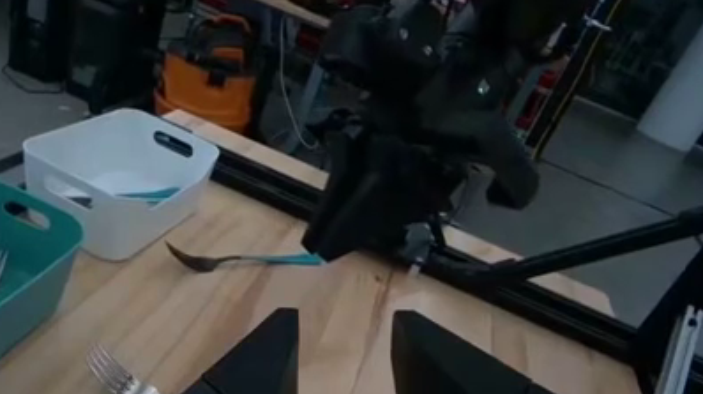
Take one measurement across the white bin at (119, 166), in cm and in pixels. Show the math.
Actual span: about 15.5 cm
Opposite edges: (79, 124), (175, 223)
Span in pixels = sqrt((175 - 79)^2 + (223 - 124)^2) = 138 px
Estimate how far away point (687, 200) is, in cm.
488.9
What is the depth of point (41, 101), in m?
2.771
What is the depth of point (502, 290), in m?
0.758
